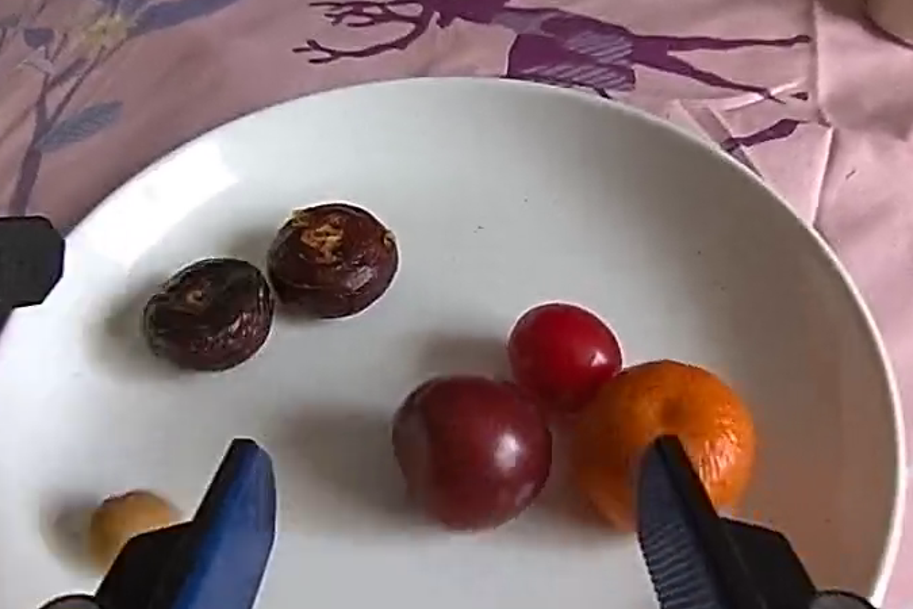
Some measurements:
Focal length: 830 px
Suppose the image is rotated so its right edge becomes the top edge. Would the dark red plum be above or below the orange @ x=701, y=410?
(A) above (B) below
B
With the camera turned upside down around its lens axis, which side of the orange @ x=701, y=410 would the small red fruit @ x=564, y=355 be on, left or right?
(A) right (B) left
A
